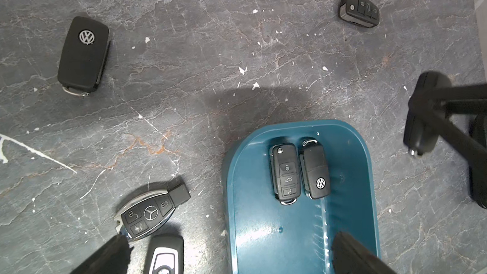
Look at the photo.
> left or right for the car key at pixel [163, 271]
left
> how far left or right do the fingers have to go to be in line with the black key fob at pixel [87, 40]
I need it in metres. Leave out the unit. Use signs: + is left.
0.134
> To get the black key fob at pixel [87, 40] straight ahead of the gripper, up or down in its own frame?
up
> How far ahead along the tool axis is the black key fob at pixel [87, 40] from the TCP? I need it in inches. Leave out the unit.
5.9
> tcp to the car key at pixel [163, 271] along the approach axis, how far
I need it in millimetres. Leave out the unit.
63
